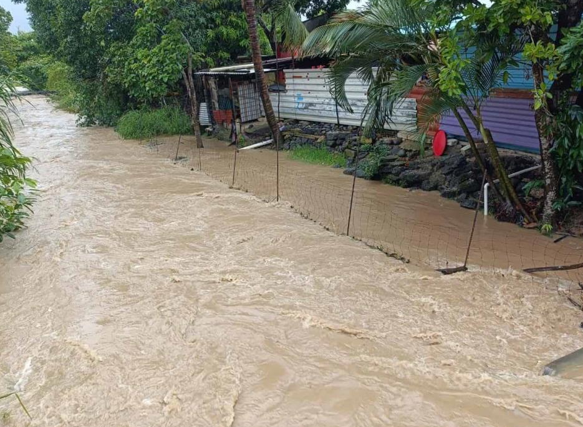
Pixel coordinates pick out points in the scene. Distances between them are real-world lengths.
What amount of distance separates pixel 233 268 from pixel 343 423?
266 cm

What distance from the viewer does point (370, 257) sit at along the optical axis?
17.6ft

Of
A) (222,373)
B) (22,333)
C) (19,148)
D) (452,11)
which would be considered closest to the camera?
(222,373)

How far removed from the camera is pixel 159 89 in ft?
42.1

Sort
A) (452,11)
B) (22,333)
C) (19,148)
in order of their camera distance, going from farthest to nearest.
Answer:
1. (19,148)
2. (452,11)
3. (22,333)

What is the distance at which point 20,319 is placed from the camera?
4255 millimetres

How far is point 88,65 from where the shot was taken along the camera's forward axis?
1658 centimetres

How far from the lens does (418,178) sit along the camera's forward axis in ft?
27.1

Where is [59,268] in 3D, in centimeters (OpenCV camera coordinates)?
(-265, 62, 539)

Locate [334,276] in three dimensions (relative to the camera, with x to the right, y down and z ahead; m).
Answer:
(0.45, 0.66, 4.93)

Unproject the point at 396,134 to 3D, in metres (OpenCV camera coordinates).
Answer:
(2.17, -1.63, 9.66)

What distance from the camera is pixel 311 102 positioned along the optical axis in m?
11.9

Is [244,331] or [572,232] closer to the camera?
[244,331]

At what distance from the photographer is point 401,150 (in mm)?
9098

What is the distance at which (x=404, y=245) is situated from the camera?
600 centimetres

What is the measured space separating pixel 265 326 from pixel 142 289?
1.51 meters

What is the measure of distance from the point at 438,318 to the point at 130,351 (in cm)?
255

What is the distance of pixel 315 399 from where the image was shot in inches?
120

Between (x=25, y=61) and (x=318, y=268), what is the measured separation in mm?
36127

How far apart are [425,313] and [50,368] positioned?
120 inches

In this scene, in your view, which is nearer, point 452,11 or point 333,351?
point 333,351

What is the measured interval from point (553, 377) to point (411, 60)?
16.1ft

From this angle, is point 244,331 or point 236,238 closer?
point 244,331
